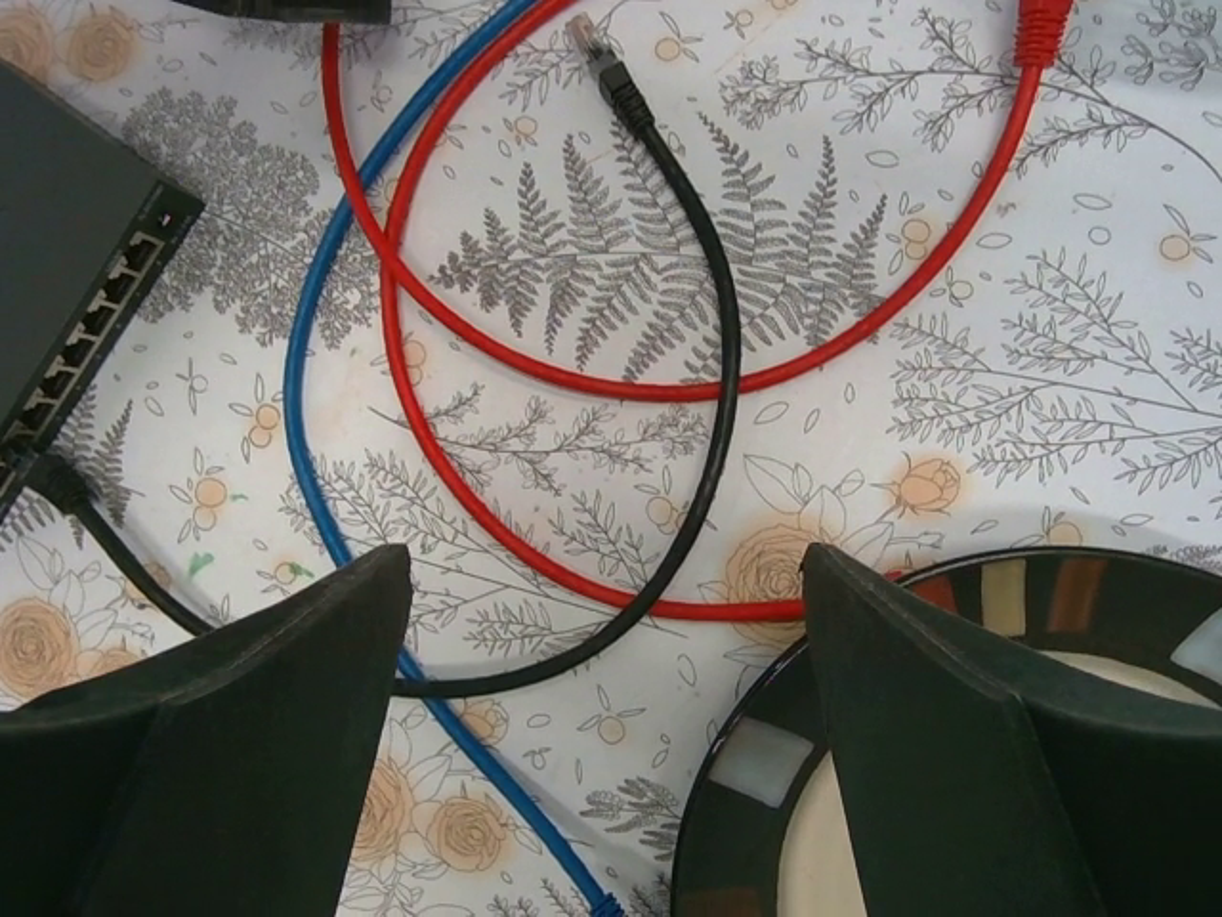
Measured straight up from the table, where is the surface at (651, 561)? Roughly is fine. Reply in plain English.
It's 0 mm up.
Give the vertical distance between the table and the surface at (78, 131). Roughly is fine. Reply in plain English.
It's 25 mm up.
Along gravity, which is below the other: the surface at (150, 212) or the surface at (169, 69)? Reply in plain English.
The surface at (169, 69) is lower.
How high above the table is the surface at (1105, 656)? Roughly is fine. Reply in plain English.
It's 16 mm up.
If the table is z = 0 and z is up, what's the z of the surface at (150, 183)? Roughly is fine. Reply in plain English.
It's 25 mm up.
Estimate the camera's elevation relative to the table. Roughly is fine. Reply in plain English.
The camera is at 256 mm.
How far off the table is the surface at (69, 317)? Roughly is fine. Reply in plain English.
Its height is 24 mm.
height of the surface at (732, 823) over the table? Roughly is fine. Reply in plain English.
Its height is 22 mm.
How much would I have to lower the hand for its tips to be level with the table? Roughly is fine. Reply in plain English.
The drop is 108 mm.
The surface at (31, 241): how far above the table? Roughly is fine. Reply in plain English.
It's 25 mm up.
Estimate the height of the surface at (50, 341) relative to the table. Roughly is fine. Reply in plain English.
Its height is 25 mm.
